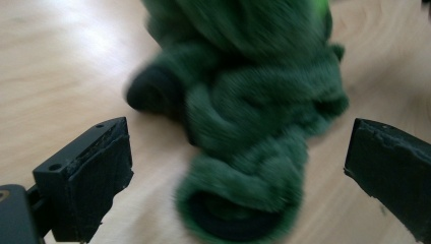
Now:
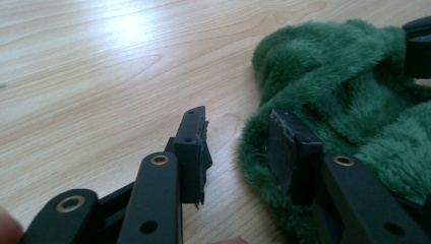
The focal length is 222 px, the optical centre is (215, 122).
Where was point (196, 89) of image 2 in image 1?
[138, 16]
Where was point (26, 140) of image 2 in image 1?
[35, 40]
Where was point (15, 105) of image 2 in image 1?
[25, 26]
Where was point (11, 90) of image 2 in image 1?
[22, 20]
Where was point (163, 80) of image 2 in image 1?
[117, 13]
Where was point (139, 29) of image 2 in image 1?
out of view
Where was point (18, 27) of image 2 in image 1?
out of view
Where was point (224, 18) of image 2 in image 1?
out of view
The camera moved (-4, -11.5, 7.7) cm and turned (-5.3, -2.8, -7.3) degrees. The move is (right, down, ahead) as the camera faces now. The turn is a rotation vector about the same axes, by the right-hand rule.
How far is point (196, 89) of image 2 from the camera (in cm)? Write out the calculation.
In image 1: (138, 16)
Lens distortion: small
With the camera's turn undone = (138, 16) rotated by (5.3, 2.8, 7.3) degrees = (162, -17)
Shift in y = -17 - 89 = -106 px
Pixels from centre = -17 - 122 = -139 px
Depth = (focal length * move down - pixels from centre * move ahead) / shift = (222 * (-11.5) - (-139) * 7.7) / (-106) = (-2553 - (-1070.3)) / (-106) = -1482.7 / (-106) = 14.0 cm
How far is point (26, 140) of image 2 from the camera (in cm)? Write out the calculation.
In image 1: (35, 40)
Lens distortion: small
With the camera's turn undone = (35, 40) rotated by (5.3, 2.8, 7.3) degrees = (58, -3)
Shift in y = -3 - 140 = -143 px
Pixels from centre = -3 - 122 = -125 px
Depth = (focal length * move down - pixels from centre * move ahead) / shift = (222 * (-11.5) - (-125) * 7.7) / (-143) = (-2553 - (-962.5)) / (-143) = -1590.5 / (-143) = 11.1 cm
